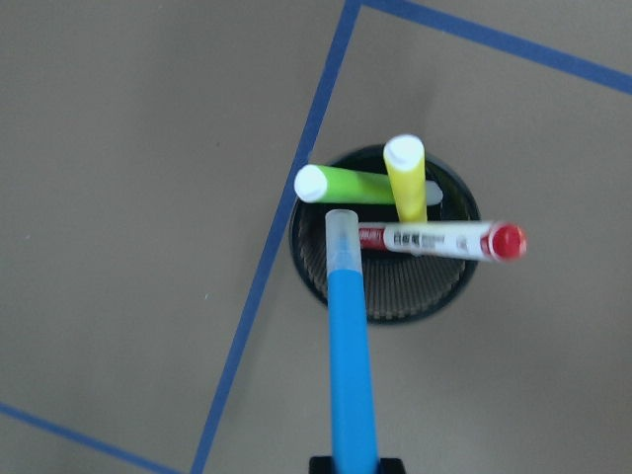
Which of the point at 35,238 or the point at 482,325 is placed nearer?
the point at 482,325

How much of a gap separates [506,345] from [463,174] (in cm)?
12.5

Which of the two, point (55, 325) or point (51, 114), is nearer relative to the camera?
point (51, 114)

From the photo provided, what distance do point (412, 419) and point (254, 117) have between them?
0.248 metres

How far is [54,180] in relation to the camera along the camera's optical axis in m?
0.333

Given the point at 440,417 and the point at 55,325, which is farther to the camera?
the point at 55,325

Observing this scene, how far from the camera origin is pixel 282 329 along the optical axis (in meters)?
0.338

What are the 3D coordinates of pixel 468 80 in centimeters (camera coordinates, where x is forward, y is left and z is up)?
(28.3, -9.5, 9.6)

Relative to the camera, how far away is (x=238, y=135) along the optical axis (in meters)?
0.309

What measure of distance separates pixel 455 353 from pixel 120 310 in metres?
0.253

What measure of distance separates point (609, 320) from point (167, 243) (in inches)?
12.30

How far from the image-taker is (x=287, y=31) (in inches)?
11.36

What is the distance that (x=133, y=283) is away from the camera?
13.58 inches

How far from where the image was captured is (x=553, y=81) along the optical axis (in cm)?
27.7

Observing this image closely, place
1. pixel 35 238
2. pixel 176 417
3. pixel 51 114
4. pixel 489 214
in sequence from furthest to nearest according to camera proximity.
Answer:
pixel 176 417
pixel 35 238
pixel 51 114
pixel 489 214

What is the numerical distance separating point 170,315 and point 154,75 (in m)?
0.174

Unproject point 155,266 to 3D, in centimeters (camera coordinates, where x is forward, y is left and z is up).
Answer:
(33.9, 12.0, -2.3)

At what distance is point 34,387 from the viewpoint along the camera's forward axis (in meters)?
0.379

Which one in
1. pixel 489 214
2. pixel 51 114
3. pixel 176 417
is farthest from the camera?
pixel 176 417

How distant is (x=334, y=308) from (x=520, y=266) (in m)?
0.182

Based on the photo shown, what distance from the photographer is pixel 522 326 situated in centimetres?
31.5

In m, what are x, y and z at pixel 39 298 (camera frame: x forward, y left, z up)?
(0.358, 0.219, -0.050)

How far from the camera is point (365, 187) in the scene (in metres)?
0.220
